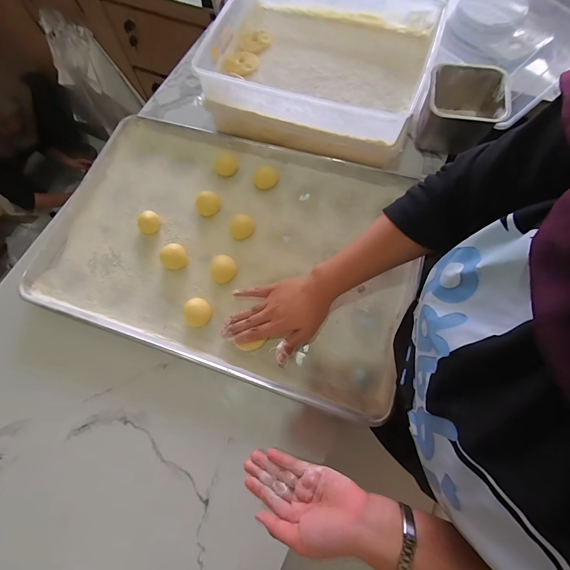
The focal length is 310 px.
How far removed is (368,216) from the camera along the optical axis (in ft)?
1.733

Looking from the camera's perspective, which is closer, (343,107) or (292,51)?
(343,107)

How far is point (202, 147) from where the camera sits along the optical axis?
58.4 centimetres

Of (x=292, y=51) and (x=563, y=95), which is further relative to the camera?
(x=292, y=51)

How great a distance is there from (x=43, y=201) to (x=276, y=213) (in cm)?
129.0

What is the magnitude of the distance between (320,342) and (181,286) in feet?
0.790

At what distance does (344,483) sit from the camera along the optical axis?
0.333 m

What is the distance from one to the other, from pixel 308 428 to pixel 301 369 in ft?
0.261

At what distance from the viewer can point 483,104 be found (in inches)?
21.70

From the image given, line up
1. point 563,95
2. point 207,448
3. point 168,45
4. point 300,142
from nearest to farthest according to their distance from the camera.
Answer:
point 563,95 → point 207,448 → point 300,142 → point 168,45

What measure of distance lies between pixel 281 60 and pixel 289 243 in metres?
0.335

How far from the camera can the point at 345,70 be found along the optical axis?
53.2 cm

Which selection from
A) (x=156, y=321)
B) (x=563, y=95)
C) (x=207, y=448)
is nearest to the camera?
(x=563, y=95)

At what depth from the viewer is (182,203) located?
534 millimetres

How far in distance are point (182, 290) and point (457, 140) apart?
0.533 metres

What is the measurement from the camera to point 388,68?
54.2cm

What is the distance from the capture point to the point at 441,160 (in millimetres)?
563

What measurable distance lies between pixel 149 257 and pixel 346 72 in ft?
1.534

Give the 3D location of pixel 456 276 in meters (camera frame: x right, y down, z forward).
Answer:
(0.135, -0.008, 0.252)

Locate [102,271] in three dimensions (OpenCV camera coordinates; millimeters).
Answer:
(-310, -24, 501)

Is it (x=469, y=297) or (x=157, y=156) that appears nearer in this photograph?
(x=469, y=297)

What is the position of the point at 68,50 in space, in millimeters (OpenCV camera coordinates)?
(-716, -776, 948)

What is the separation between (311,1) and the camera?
1.855 ft
